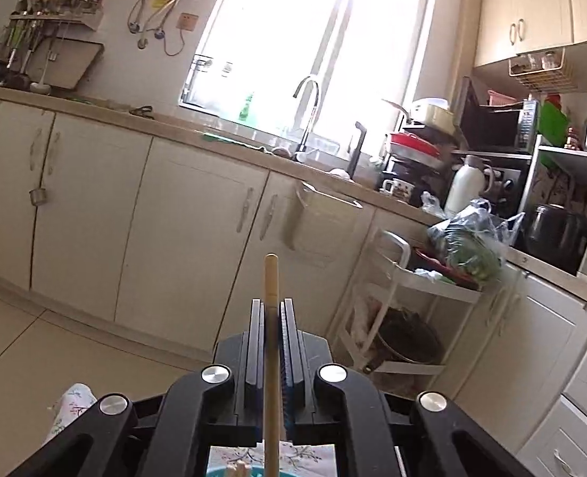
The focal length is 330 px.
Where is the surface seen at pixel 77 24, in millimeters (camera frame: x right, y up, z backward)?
(-1063, 1076, -1112)

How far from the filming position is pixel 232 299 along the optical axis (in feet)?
3.513

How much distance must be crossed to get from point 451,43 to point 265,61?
109.8cm

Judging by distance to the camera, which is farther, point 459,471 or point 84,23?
point 84,23

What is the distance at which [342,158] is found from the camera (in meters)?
1.534

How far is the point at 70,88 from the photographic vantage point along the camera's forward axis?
1.105 metres

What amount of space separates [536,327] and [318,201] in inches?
28.76

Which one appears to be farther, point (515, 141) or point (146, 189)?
point (515, 141)

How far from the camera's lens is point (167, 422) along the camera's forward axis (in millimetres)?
64

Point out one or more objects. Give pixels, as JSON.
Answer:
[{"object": "chopstick", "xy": [271, 360]}]

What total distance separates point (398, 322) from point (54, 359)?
1.172 m

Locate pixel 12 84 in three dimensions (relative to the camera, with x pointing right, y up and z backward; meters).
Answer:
(-1.202, 0.662, -0.902)

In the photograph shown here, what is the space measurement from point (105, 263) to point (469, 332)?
1.240m

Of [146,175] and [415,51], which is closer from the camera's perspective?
[146,175]

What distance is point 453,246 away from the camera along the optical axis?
2.930 feet

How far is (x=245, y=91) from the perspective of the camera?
1.451 m

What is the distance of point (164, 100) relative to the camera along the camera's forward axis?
53.08 inches

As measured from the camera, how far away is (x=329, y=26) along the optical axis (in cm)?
145.3
